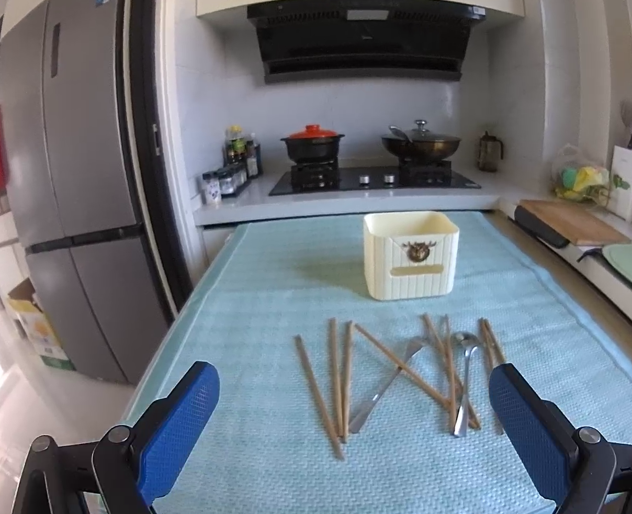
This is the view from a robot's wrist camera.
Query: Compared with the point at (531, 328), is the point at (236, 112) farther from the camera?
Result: Yep.
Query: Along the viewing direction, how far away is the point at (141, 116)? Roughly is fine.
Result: Roughly 81 centimetres.
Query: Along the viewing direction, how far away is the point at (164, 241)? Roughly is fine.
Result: Roughly 99 centimetres.
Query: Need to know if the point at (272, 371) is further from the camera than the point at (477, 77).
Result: Nope.
